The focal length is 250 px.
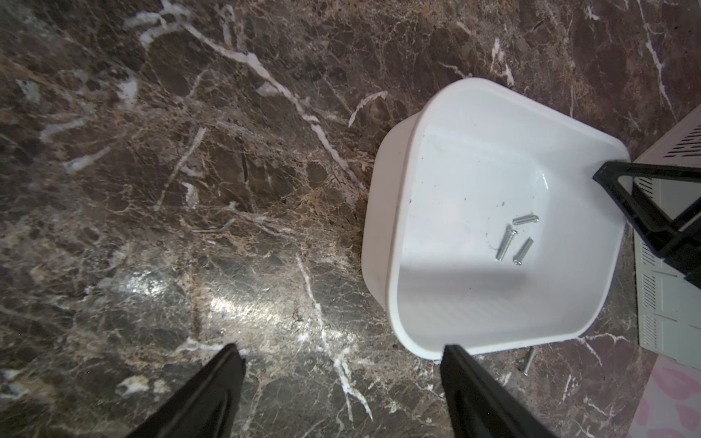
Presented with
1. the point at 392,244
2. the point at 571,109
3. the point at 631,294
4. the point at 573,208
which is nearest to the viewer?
the point at 392,244

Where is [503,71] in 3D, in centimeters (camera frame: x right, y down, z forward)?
(15.2, -13.0, 23.2)

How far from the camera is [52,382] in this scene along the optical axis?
0.140 m

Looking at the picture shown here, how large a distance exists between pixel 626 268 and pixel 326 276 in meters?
0.488

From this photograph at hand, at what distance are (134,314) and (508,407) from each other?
0.631ft

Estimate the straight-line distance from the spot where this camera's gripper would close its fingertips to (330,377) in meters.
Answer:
0.136

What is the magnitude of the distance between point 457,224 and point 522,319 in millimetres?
98

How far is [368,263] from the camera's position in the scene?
0.586ft

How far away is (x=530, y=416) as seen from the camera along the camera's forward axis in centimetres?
6.5

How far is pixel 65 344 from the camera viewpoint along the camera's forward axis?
0.140m

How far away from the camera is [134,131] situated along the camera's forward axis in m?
0.138

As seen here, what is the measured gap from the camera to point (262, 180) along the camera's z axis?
167 millimetres

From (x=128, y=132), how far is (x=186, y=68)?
47 millimetres

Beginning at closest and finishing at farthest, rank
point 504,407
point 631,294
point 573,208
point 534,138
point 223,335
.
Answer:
point 504,407, point 223,335, point 534,138, point 573,208, point 631,294

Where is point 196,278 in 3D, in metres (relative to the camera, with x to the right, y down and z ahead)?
(-0.095, 0.036, 0.160)

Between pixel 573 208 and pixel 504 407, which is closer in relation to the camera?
pixel 504 407

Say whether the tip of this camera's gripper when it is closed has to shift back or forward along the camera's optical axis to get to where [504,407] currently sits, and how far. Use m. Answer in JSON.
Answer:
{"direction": "back", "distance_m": 0.028}

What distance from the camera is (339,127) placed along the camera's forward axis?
18.1 centimetres

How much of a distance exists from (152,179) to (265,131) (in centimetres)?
7.1

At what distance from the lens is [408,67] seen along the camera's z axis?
195 millimetres

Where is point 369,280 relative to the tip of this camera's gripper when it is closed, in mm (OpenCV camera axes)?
(20, -7, 87)

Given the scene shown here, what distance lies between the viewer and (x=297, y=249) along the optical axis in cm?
18.2

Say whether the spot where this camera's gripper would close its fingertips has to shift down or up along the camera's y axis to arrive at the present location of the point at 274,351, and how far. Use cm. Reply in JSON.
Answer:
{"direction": "down", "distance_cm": 4.4}

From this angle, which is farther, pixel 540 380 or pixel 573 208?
pixel 540 380

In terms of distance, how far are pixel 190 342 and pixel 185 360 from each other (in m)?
0.012

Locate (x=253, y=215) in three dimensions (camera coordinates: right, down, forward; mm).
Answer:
(-60, -2, 168)

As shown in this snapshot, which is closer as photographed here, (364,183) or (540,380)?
(364,183)
